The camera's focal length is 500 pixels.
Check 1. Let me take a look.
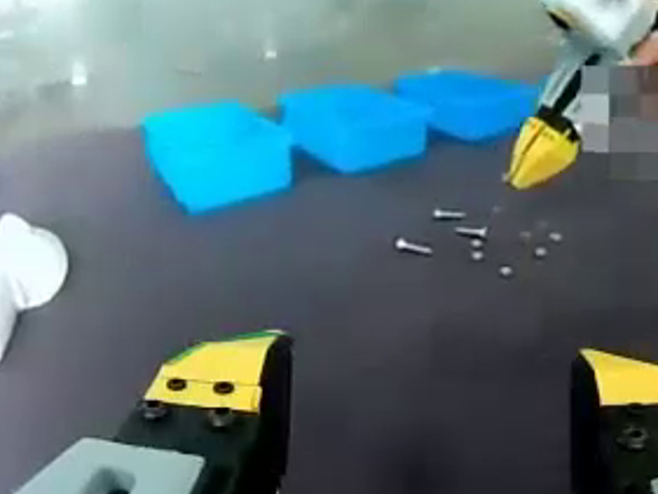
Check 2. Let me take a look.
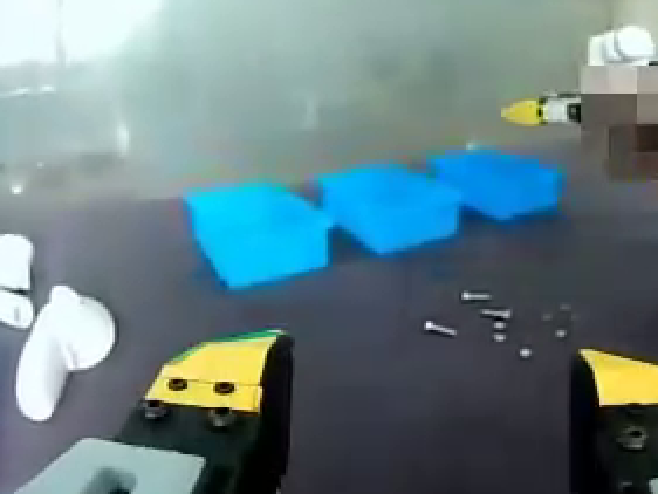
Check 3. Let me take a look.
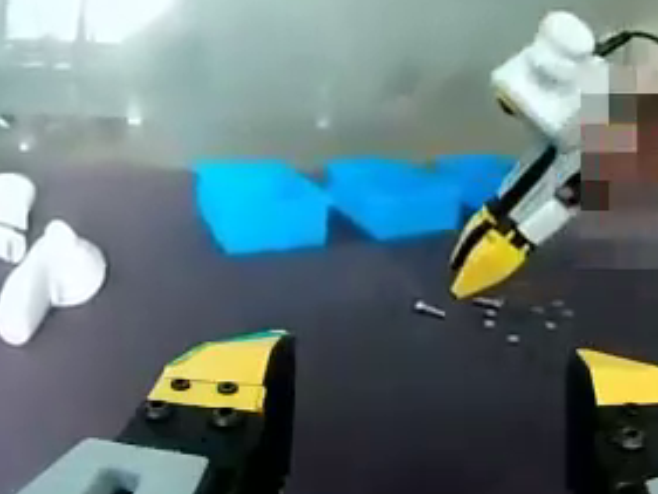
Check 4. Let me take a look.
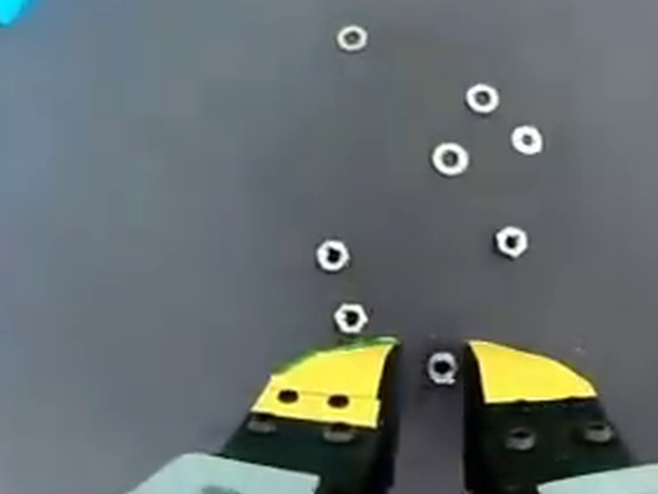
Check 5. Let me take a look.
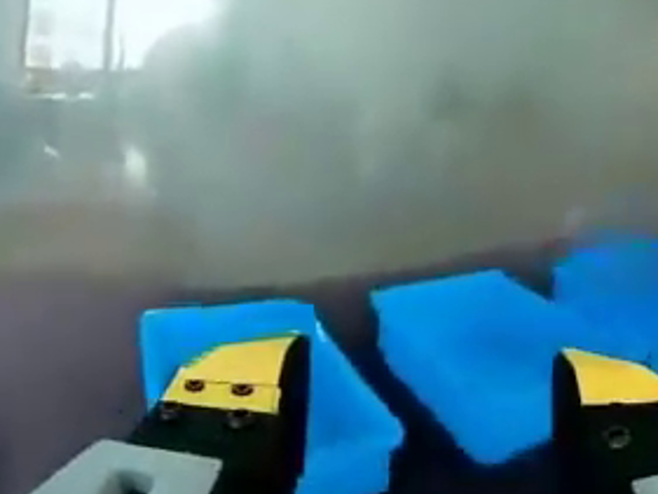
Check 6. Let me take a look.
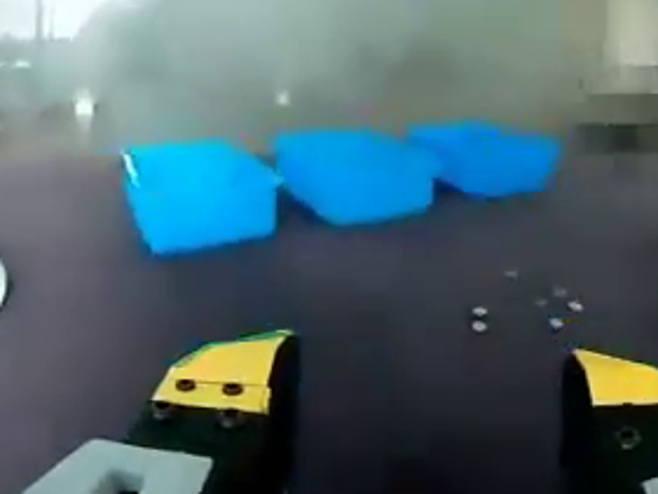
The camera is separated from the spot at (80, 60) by 56.1 centimeters.
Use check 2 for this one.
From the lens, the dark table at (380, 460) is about 26.9 centimeters away.
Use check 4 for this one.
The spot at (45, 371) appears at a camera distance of 14.7 centimeters.
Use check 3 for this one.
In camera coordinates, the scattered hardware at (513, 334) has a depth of 35.5 centimeters.
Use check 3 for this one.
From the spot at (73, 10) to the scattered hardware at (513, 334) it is 67.9 centimeters.
